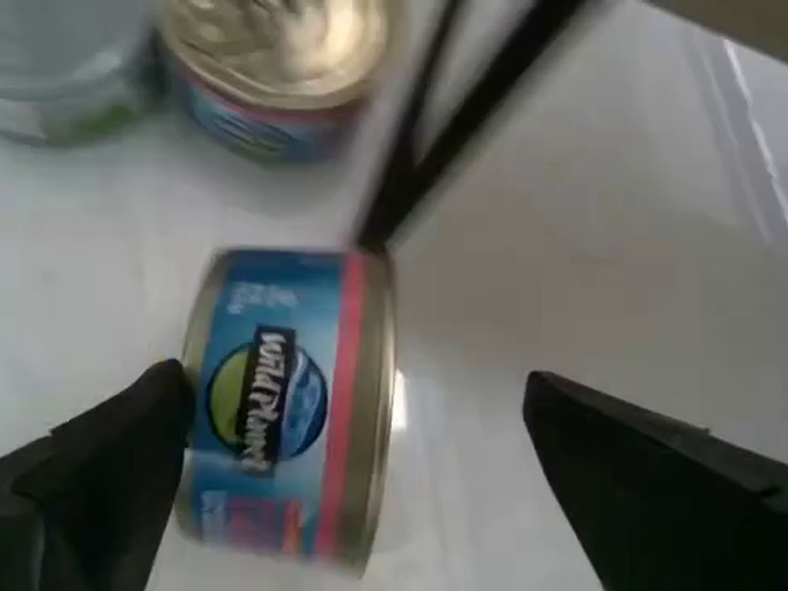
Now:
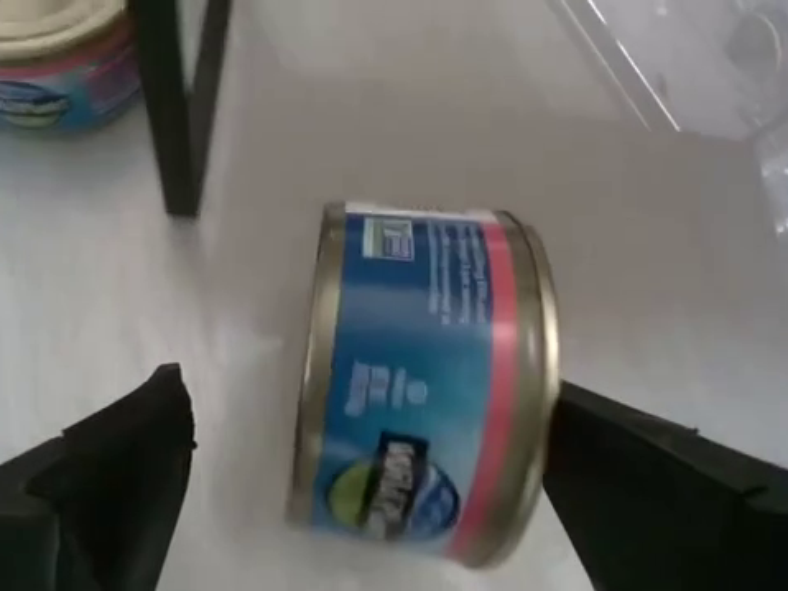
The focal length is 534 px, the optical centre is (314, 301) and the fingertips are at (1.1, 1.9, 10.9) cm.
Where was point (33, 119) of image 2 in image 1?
[262, 150]
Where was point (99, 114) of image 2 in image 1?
[317, 157]
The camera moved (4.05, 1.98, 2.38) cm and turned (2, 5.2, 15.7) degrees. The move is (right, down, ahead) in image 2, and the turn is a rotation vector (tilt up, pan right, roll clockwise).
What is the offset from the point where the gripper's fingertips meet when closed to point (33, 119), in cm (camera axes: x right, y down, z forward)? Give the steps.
Match in image 1: (262, 150)
Lens distortion: small
Without the rotation = (262, 150) rotated by (-2, -5.2, -15.7) degrees = (177, 194)
Parallax in x = 177 - 33 = 144 px
Pixels from centre = 177 - 314 = -137 px
Depth = (focal length * move right - pixels from centre * move ahead) / parallax = (534 * 4.05 - (-137) * 2.38) / 144 = (2162.7 - (-326.06)) / 144 = 2488.76 / 144 = 17.3 cm
Right of the camera = (x - centre x) * depth / focal length = (33 - 314) * 17.3 / 534 = -9.1 cm
Down from the camera = (y - centre y) * depth / focal length = (119 - 301) * 17.3 / 534 = -5.9 cm
From the fingertips = (right, down, depth) - fingertips = (-9.1, -5.9, 17.3) - (1.1, 1.9, 10.9) = (-10.2, -7.8, 6.4) cm
Is that point where the fingertips would close? no
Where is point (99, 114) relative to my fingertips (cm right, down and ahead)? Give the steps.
Match in image 1: (317, 157)
Lens distortion: small
Without the rotation = (317, 157) rotated by (-2, -5.2, -15.7) degrees = (233, 187)
Parallax in x = 233 - 99 = 134 px
Pixels from centre = 233 - 314 = -81 px
Depth = (focal length * move right - pixels from centre * move ahead) / parallax = (534 * 4.05 - (-81) * 2.38) / 134 = (2162.7 - (-192.78)) / 134 = 2355.48 / 134 = 17.6 cm
Right of the camera = (x - centre x) * depth / focal length = (99 - 314) * 17.6 / 534 = -7.1 cm
Down from the camera = (y - centre y) * depth / focal length = (114 - 301) * 17.6 / 534 = -6.2 cm
From the fingertips = (right, down, depth) - fingertips = (-7.1, -6.2, 17.6) - (1.1, 1.9, 10.9) = (-8.2, -8.1, 6.7) cm
Is that point where the fingertips would close? no
